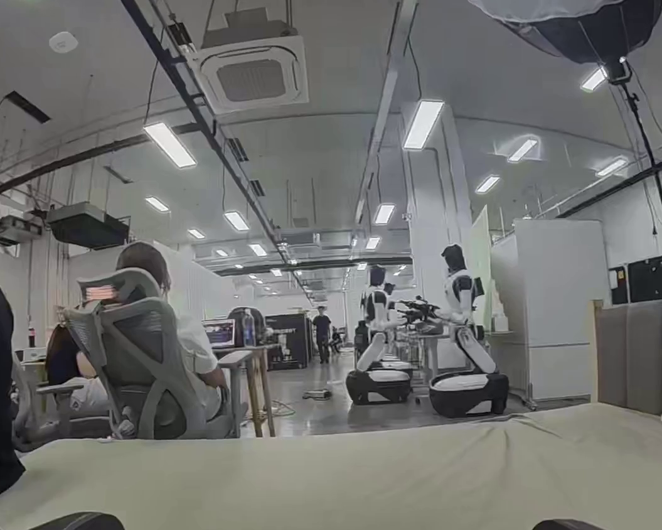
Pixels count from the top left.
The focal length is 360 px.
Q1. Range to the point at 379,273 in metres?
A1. 4.21 m.

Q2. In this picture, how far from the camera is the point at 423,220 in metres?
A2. 6.02 m.

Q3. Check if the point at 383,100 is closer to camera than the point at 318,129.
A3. Yes.

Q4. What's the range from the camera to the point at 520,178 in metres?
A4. 6.82 m.

